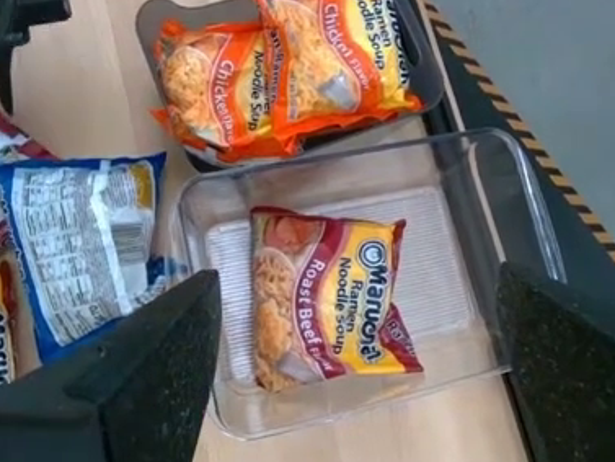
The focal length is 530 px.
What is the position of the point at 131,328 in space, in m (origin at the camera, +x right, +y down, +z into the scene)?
(-0.026, 0.014, 0.078)

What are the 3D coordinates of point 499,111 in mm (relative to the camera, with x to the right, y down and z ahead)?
(529, -328, 1436)

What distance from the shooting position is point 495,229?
0.420 metres

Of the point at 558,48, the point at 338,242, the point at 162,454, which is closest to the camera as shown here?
the point at 162,454

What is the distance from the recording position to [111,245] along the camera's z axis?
0.356m

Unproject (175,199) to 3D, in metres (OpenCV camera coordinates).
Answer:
(-0.104, -0.025, 0.415)

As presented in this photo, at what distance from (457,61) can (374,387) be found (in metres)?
1.225

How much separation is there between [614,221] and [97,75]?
1466mm

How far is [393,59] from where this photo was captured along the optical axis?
0.378m

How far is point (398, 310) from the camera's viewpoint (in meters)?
0.437

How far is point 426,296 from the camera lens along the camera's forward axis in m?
0.443

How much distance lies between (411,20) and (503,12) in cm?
129.9

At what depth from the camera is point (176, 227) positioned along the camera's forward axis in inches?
16.28

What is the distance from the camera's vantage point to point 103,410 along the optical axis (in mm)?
59

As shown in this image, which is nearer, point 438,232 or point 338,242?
point 338,242

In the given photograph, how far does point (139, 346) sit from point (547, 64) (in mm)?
1669

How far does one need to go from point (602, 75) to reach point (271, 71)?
150.7cm

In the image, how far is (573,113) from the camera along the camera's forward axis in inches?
58.65

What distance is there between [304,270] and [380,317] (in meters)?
0.063

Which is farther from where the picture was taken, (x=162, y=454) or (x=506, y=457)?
(x=506, y=457)

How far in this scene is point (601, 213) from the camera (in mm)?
1459

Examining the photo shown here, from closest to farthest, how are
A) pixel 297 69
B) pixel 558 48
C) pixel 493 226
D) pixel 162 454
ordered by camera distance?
pixel 162 454 → pixel 297 69 → pixel 493 226 → pixel 558 48

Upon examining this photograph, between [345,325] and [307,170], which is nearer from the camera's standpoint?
[345,325]
